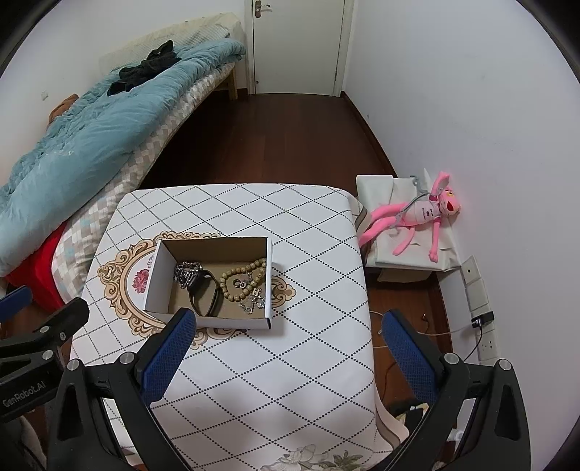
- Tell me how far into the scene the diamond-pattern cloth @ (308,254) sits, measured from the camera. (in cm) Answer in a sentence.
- The camera is separated from the diamond-pattern cloth @ (308,254) by 39.0cm.
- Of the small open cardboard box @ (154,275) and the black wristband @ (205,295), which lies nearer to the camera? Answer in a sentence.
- Weighing the small open cardboard box @ (154,275) against the black wristband @ (205,295) for camera distance, the nearer is the small open cardboard box.
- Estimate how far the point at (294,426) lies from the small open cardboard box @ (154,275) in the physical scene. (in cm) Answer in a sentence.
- Between the small open cardboard box @ (154,275) and the point at (294,426), the distance is 29.9cm.
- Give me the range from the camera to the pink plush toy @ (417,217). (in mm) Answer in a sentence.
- Along the camera's viewing axis, the pink plush toy @ (417,217) is 708mm out.
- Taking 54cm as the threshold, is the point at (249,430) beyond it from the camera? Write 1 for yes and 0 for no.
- 0
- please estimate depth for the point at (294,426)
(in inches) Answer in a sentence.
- From the viewpoint of this photo, the point at (294,426) is 9.4in away.
